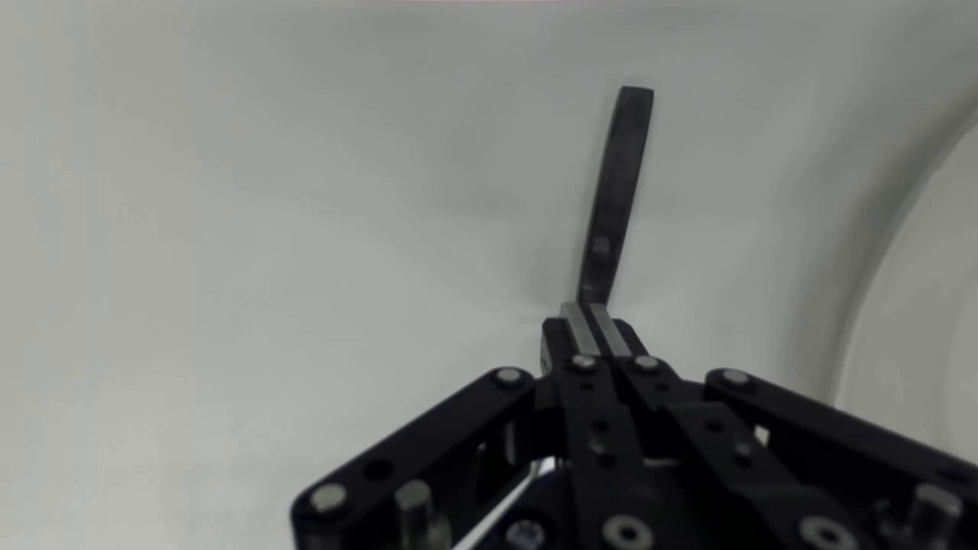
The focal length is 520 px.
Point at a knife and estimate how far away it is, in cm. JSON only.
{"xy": [617, 182], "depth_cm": 15.8}
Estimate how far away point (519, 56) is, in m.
0.150
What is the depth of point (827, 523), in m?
0.070
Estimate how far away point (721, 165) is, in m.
0.157
